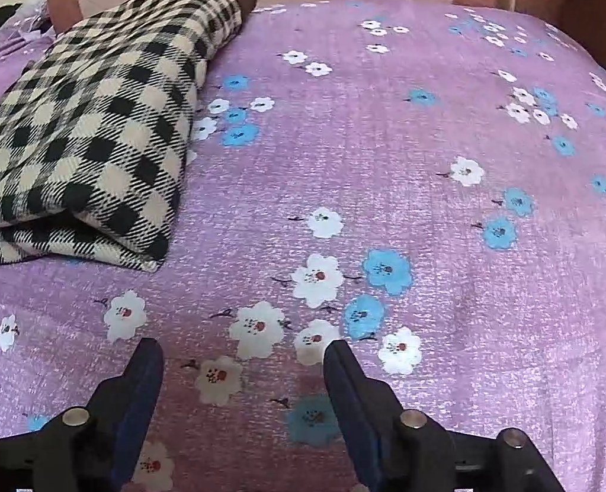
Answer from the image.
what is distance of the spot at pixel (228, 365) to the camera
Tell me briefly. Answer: Approximately 13.8 cm.
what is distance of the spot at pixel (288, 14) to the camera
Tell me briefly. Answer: Approximately 39.5 cm.
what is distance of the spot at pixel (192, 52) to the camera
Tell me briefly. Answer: Approximately 20.4 cm.
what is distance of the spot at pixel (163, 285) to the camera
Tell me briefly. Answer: Approximately 16.6 cm.
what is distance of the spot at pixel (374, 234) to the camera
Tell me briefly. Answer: Approximately 18.2 cm.
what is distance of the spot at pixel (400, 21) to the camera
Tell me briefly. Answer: Approximately 36.4 cm.
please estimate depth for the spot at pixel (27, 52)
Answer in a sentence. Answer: It's 43.7 cm away.
